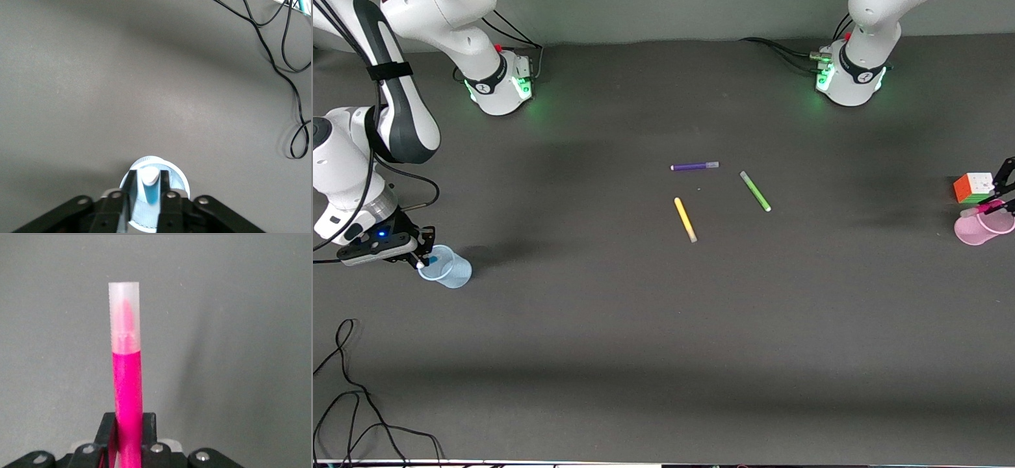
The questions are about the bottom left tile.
Report the depth value at the pink marker at pixel (126, 384). I need it in millimeters.
139 millimeters
Report the depth value at the surface at (133, 266). I need it in millimeters.
420 millimeters
Report the depth value at the surface at (310, 242). I need it in millimeters.
450 millimeters
Report the depth value at the surface at (193, 381). I need it in millimeters.
398 millimeters
